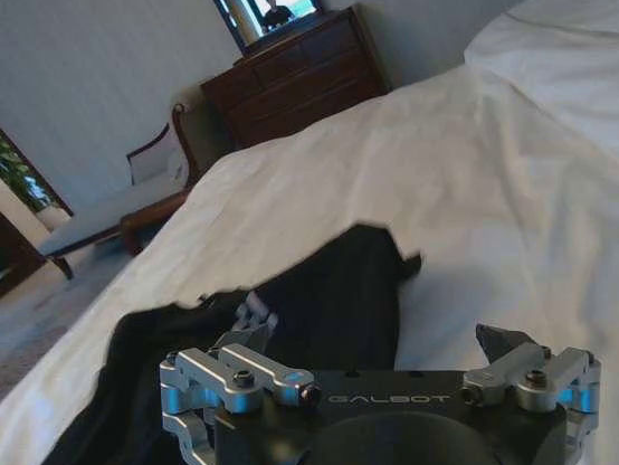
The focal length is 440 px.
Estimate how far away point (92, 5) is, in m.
3.241
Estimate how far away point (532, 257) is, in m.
0.479
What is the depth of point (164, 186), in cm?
324.4
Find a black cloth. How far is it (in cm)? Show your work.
Position in the image: (276, 17)
Edges: (262, 23), (290, 11)
Size in the image = √((290 − 262)² + (23 − 11)²) = 30 px
Real size ≈ 22.2 cm
Depth = focal length × real size ÷ size in the image = 440 × 22.2 ÷ 30 = 325.6 cm
